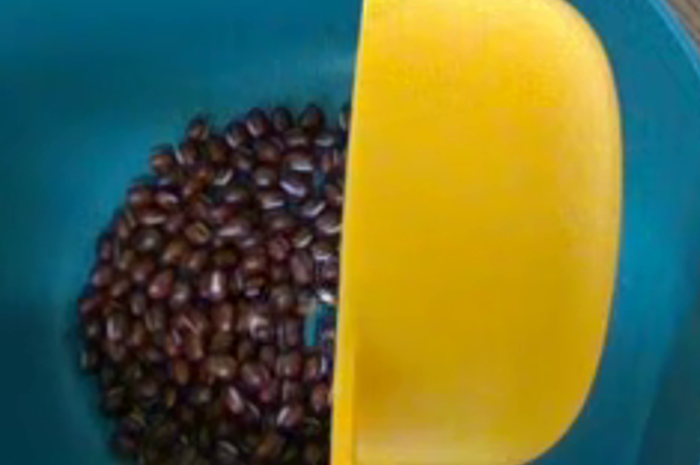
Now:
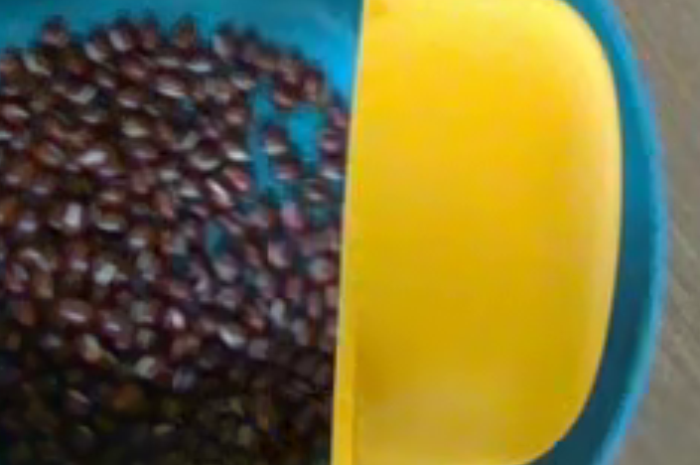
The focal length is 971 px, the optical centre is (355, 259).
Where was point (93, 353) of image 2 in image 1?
[237, 404]
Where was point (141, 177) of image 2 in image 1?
[277, 244]
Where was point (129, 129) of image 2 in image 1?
[265, 204]
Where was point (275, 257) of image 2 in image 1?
hidden
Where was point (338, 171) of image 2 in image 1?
hidden
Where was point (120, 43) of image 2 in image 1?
[254, 129]
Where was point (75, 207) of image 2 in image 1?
[219, 275]
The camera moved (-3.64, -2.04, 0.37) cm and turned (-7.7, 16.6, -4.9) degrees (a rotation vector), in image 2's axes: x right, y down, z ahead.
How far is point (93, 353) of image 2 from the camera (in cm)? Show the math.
In image 1: (237, 404)
Lens distortion: small
Corrected for the turn = (237, 404) rotated by (7.7, -16.6, 4.9) degrees = (-72, 254)
Parallax in x = -72 − 93 = -165 px
Pixels from centre = -72 − 355 = -427 px
Depth = (focal length × move right − pixels from centre × move ahead) ÷ parallax = (971 × (-3.64) − (-427) × 0.37) ÷ (-165) = (-3534.44 − (-157.99)) ÷ (-165) = -3376.45 ÷ (-165) = 20.5 cm
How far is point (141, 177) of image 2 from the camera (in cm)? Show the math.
In image 1: (277, 244)
Lens distortion: small
Corrected for the turn = (277, 244) rotated by (7.7, -16.6, 4.9) degrees = (-17, 86)
Parallax in x = -17 − 141 = -158 px
Pixels from centre = -17 − 355 = -372 px
Depth = (focal length × move right − pixels from centre × move ahead) ÷ parallax = (971 × (-3.64) − (-372) × 0.37) ÷ (-158) = (-3534.44 − (-137.64)) ÷ (-158) = -3396.8 ÷ (-158) = 21.5 cm
